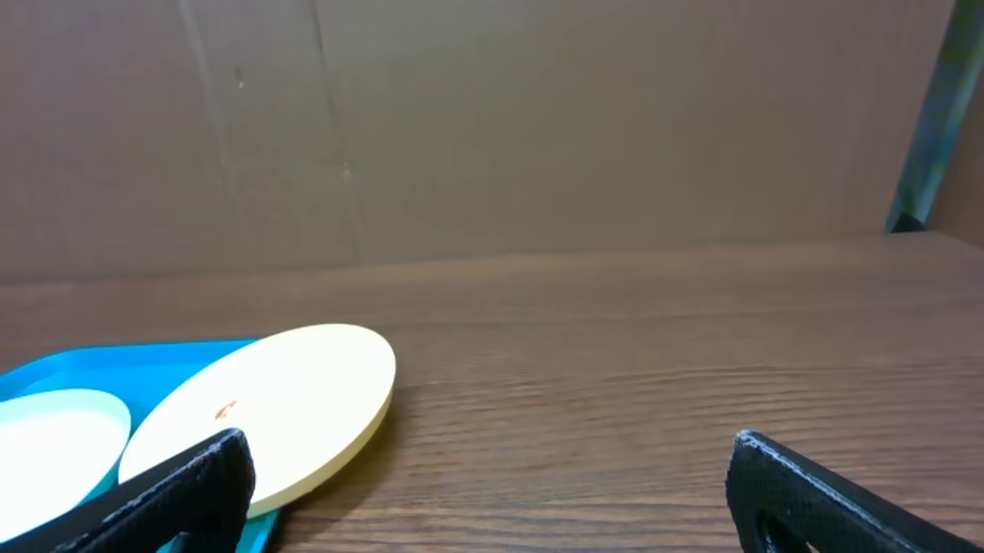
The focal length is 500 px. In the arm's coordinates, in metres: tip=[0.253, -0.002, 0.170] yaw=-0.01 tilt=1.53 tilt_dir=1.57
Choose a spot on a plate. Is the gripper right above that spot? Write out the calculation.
Plate: at (299, 389)
Where the gripper would land: below the image
Offset right in the image ≈ -0.163 m
Offset up in the image ≈ 0.239 m
Image right, in the arm's axes = (cos(yaw), sin(yaw)) = (cos(-0.01), sin(-0.01)) = (1.000, -0.010)
Image up, in the arm's axes = (-sin(yaw), cos(yaw)) = (0.010, 1.000)
Move = offset right × image right + offset up × image up = -0.163 × (1.000, -0.010) + 0.239 × (0.010, 1.000) = (-0.161, 0.241) m
Target = tip + move = (0.253, -0.002) + (-0.161, 0.241) = (0.092, 0.239) m
Distance to move = √((-0.161)² + 0.241²) = 0.290 m
Lined up (within 0.02 m)? 0.290 ≥ 0.02, so no
